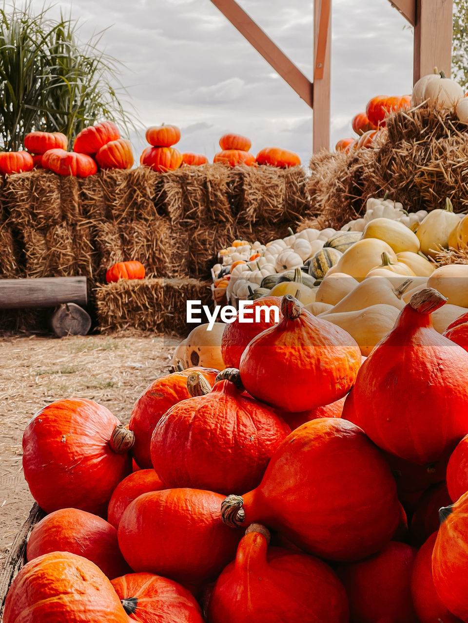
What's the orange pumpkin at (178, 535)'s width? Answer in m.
about 0.150 metres
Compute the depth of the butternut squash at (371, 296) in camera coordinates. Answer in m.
about 1.676 metres
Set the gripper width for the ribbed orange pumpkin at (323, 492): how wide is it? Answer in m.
about 0.175 metres
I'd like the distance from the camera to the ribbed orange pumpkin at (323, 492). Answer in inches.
about 36.3 inches
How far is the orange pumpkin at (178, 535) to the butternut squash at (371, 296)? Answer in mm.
about 891 millimetres
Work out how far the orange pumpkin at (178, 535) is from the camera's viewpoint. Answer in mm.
about 935 millimetres
